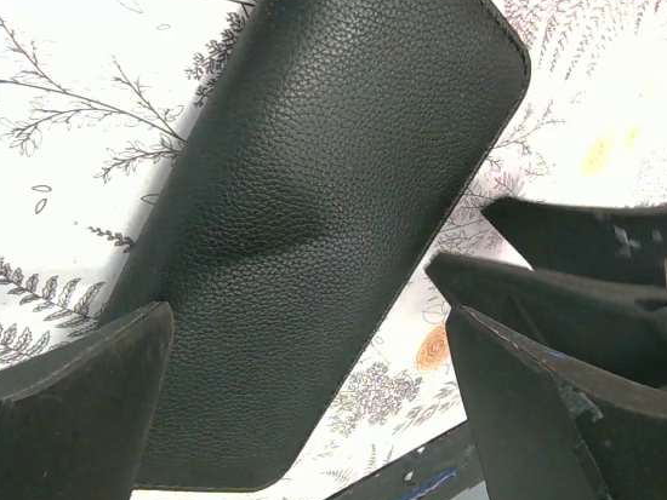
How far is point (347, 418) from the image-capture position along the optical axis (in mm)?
295

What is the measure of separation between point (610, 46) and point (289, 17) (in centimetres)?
23.0

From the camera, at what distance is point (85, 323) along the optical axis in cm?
16.2

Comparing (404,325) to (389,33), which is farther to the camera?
(404,325)

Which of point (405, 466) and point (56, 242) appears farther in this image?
point (405, 466)

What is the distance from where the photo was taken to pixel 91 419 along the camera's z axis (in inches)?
3.73

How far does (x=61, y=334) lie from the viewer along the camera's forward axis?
0.16 meters

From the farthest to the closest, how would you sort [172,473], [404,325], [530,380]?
[404,325]
[172,473]
[530,380]

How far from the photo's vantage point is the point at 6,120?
123mm

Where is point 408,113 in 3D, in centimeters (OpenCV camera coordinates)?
(2.6, -4.8, 16.9)

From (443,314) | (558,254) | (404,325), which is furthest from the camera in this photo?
(443,314)

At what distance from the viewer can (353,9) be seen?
0.14 meters

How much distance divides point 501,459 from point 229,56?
0.13 m

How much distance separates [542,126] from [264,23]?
0.20 meters

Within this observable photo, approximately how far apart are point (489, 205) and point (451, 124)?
0.344ft

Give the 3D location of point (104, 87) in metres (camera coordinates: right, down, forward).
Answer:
(-0.066, -0.047, 0.134)

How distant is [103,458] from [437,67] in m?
0.15

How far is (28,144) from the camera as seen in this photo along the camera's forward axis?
128mm

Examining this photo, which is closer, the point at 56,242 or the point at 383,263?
the point at 56,242

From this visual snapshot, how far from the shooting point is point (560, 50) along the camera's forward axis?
254 mm

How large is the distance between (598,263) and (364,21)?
0.611ft

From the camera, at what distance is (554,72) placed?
0.26 m

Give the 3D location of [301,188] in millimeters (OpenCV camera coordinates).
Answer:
(-11, -20, 158)
